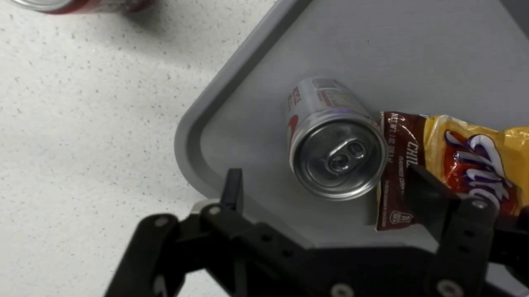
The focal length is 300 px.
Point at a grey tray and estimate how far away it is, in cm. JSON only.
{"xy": [427, 57], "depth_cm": 25.0}
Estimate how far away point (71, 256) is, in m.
0.344
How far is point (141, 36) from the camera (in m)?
0.247
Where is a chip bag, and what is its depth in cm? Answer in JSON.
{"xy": [474, 156], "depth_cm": 24.1}
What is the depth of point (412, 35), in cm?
24.3
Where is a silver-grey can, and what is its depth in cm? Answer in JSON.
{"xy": [335, 137], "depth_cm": 16.7}
